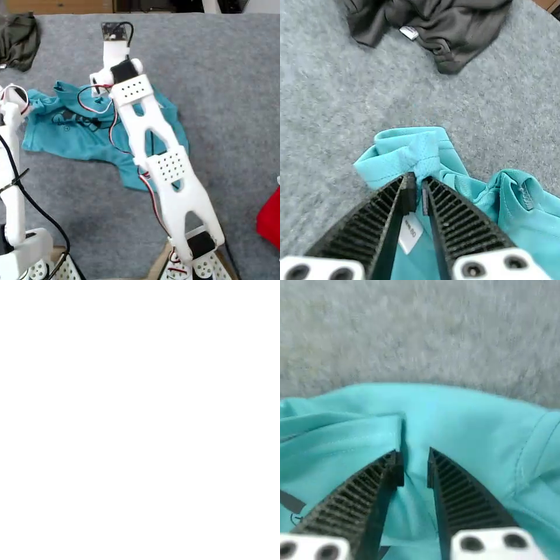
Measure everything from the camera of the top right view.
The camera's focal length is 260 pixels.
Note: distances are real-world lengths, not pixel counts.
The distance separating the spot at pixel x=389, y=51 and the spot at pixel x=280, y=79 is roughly 3.9 inches.
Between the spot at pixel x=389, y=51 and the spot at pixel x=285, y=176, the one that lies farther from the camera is the spot at pixel x=389, y=51.
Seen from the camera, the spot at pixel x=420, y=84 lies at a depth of 10.0 inches.
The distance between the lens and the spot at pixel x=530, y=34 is 12.4 inches.
